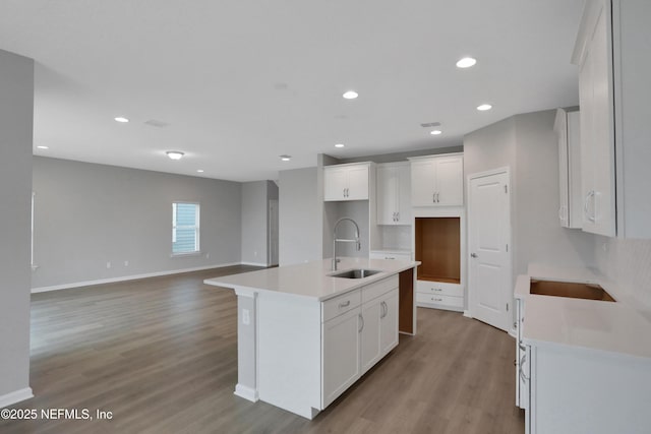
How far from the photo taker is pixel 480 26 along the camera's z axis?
2150 mm

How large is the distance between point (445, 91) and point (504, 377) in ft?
8.84

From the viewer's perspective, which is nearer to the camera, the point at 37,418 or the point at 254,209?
the point at 37,418

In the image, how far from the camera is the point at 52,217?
256 inches

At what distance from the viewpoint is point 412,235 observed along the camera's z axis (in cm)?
540

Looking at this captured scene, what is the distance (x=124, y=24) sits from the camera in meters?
2.11

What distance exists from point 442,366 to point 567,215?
1.87 metres

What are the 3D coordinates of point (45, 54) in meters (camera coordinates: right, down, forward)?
(-2.13, -1.24, 2.48)

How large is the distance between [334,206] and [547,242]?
3661mm

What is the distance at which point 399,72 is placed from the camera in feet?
9.23

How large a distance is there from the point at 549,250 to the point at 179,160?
6.56m

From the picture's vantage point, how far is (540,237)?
3805 mm

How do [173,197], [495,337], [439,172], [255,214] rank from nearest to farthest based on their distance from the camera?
1. [495,337]
2. [439,172]
3. [173,197]
4. [255,214]

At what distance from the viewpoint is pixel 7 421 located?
224 cm

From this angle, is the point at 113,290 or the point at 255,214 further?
the point at 255,214

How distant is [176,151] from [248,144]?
149cm

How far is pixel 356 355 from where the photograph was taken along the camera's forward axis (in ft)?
8.59

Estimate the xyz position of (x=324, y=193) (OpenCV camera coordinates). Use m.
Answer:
(-0.01, -0.44, 6.21)

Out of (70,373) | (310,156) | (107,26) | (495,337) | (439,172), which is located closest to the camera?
(107,26)

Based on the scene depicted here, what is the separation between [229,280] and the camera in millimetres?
2578

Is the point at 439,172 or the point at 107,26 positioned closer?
the point at 107,26

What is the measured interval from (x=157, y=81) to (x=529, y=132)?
405 cm

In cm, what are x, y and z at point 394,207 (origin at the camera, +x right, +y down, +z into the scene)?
(121, -16, 578)
